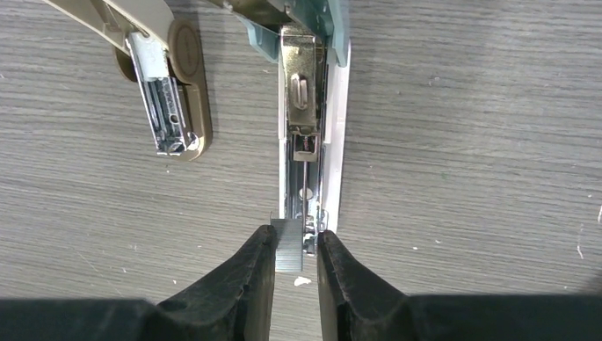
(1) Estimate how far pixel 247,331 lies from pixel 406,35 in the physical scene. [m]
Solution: 0.131 m.
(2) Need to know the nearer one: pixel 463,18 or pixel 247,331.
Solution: Pixel 247,331.
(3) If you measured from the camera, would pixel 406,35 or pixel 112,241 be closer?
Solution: Pixel 406,35.
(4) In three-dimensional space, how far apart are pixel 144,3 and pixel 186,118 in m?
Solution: 0.052 m.
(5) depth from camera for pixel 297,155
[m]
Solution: 0.154 m.
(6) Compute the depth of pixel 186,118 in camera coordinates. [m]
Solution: 0.173 m.
